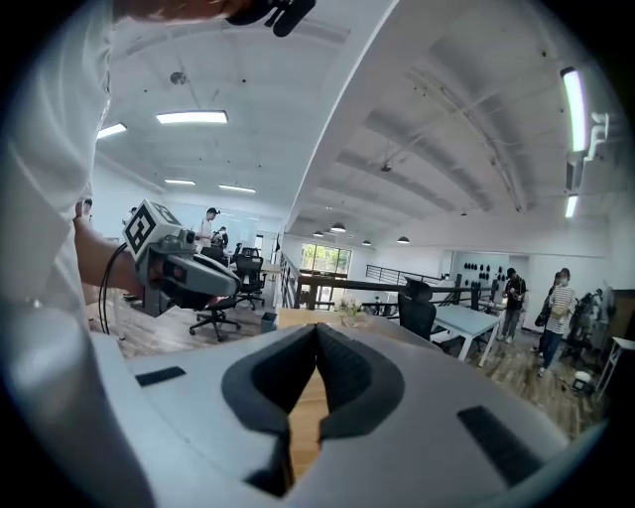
the point at <418, 195> depth value - 4.11 m
the point at <405, 226> vs the point at <237, 267> nearer - the point at <237, 267>
the point at <446, 183> vs the point at <400, 218> nearer - the point at <446, 183>
